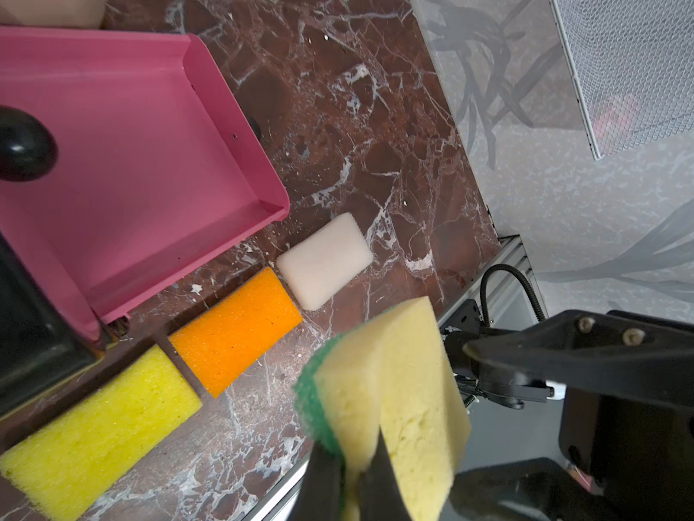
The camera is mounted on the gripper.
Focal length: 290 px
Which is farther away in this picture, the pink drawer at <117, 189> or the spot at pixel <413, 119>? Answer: spot at pixel <413, 119>
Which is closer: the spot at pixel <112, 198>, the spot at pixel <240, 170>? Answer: spot at pixel <112, 198>
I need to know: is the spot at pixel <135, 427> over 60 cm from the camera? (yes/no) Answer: No.
